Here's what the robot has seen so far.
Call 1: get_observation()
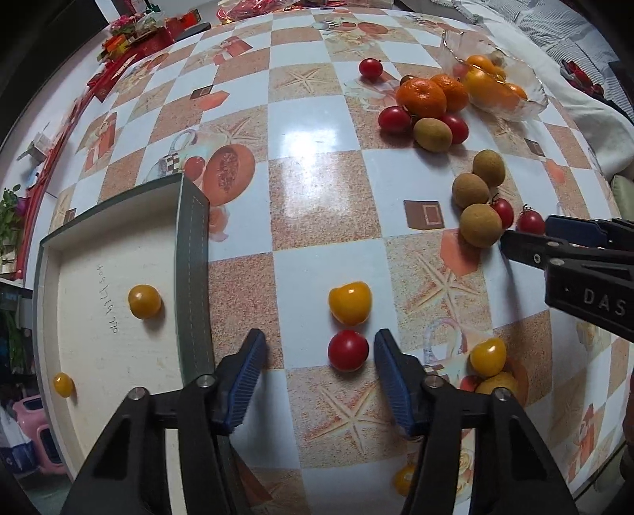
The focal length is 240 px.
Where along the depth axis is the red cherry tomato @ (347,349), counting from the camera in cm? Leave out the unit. 10.9
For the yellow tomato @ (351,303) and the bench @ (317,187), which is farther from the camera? bench
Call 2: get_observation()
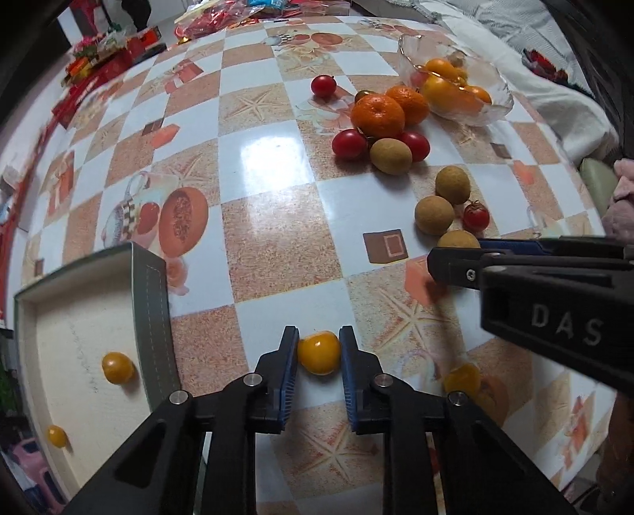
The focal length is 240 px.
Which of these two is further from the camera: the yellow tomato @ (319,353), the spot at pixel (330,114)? spot at pixel (330,114)
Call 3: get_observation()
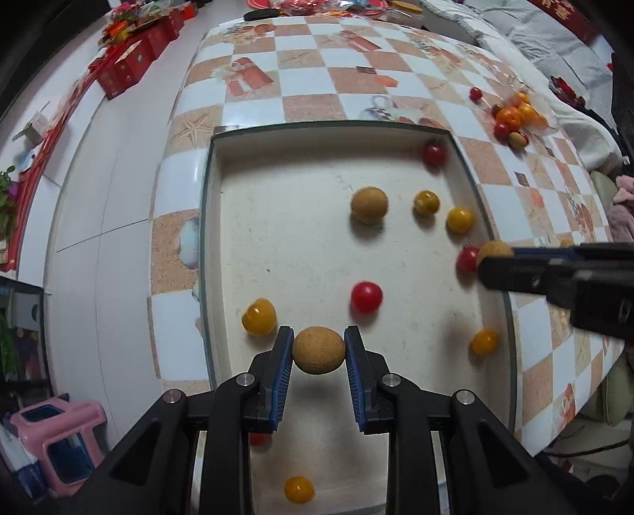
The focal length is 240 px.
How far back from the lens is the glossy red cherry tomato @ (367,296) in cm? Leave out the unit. 14.8
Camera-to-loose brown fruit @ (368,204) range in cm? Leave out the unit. 15.7
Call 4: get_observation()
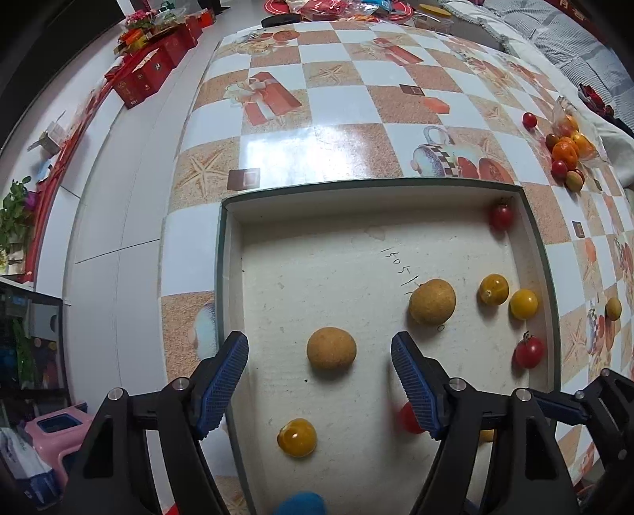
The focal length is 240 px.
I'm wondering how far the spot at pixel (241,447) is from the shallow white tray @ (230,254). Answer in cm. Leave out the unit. 10.8
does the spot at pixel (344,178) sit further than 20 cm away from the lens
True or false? False
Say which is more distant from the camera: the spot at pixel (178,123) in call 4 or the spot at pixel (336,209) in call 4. spot at pixel (178,123) in call 4
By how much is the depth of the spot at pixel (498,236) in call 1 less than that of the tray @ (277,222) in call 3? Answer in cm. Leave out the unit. 6.2
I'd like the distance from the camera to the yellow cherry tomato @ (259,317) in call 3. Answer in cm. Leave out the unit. 14.0
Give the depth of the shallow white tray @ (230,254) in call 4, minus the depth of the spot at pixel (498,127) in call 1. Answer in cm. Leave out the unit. -2.0
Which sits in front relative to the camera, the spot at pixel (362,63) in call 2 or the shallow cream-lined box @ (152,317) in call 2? shallow cream-lined box @ (152,317) in call 2
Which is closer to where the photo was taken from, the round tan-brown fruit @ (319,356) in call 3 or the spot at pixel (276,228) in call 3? round tan-brown fruit @ (319,356) in call 3
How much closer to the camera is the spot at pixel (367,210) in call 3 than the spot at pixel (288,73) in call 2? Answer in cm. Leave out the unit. 2.7
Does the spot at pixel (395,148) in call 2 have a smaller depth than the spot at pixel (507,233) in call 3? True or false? True
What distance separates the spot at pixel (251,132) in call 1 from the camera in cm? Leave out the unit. 15.9
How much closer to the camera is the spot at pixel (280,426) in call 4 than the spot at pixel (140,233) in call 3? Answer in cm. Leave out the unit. 61.4
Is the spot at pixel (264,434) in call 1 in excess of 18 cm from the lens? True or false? False
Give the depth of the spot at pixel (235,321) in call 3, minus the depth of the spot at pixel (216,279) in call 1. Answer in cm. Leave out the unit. 2.1
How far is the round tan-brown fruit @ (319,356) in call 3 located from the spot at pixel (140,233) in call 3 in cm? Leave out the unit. 94.5
